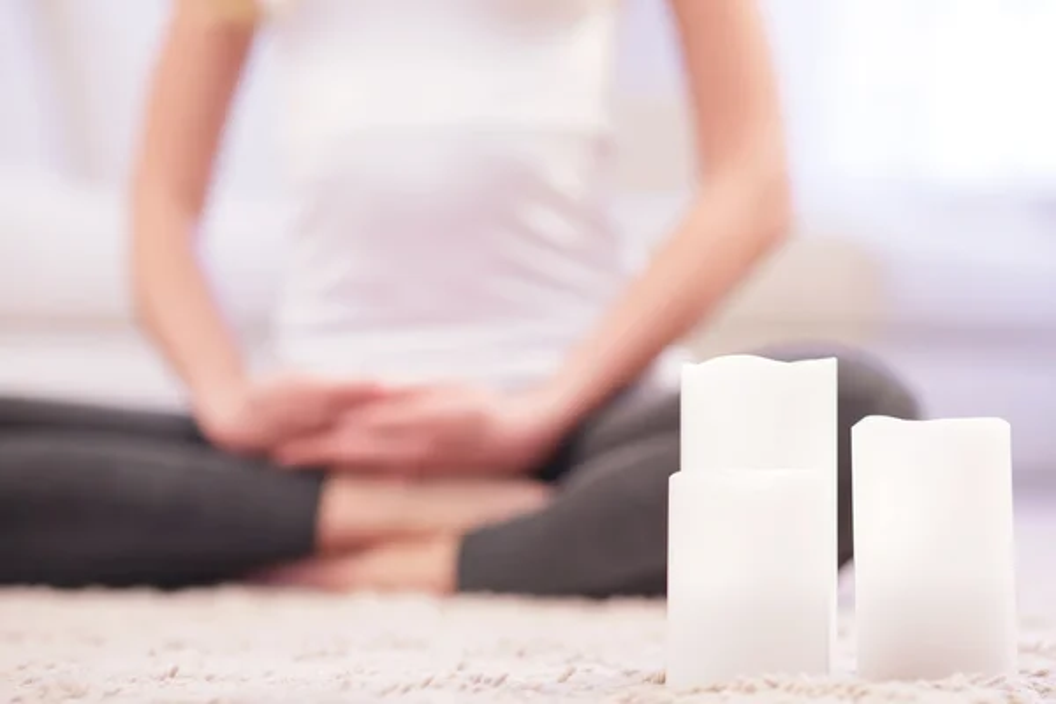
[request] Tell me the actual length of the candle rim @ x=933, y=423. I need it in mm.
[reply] 75
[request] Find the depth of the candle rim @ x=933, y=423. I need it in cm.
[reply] 122.7
